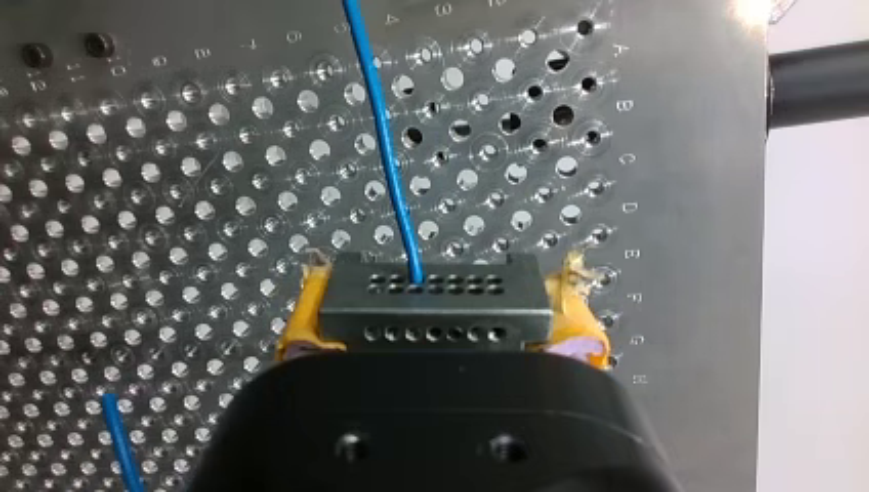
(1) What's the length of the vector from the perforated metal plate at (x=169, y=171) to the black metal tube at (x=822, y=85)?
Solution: 27.5 cm
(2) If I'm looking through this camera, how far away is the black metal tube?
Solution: 24.2 cm
